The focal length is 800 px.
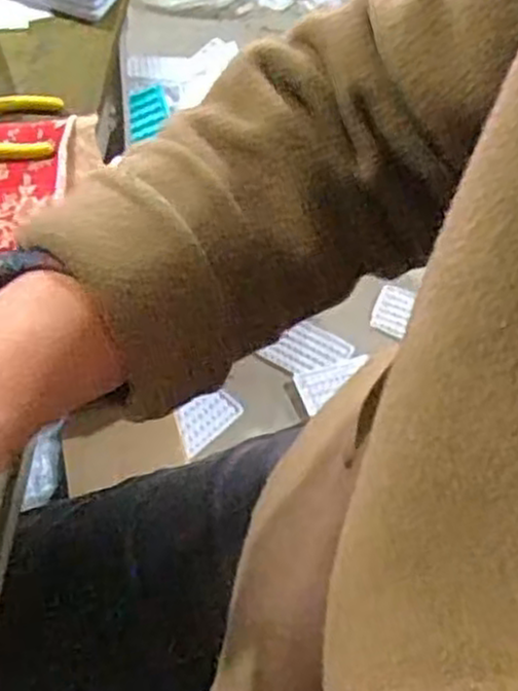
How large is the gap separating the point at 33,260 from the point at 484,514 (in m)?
0.15

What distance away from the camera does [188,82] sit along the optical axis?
102.7 centimetres

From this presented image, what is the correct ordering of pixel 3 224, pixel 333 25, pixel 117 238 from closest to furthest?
pixel 117 238
pixel 333 25
pixel 3 224

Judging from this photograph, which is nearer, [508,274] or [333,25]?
[508,274]

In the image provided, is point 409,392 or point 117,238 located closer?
point 409,392

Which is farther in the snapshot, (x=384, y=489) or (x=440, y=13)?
(x=440, y=13)

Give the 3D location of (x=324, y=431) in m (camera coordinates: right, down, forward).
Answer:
(0.036, 0.047, 0.466)

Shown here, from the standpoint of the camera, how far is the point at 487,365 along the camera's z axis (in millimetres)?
204

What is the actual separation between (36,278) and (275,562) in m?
0.20

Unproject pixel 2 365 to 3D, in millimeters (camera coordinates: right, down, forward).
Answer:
(-73, 5, 227)

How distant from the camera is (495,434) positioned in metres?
0.20

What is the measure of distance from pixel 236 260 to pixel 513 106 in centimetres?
10.9

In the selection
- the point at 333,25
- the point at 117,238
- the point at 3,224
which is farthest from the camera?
the point at 3,224

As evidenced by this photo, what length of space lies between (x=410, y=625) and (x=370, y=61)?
19.2 centimetres

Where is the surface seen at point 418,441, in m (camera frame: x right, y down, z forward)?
(0.041, 0.024, 0.213)

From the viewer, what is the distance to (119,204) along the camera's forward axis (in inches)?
10.15

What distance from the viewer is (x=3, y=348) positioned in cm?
22.9

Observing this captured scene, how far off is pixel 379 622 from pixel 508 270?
9.4 cm

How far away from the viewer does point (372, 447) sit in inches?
8.79

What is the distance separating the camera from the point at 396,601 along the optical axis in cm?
21.0

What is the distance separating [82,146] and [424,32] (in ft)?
0.75

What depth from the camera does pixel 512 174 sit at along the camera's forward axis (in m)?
0.20

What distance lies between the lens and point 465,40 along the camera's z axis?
0.842ft
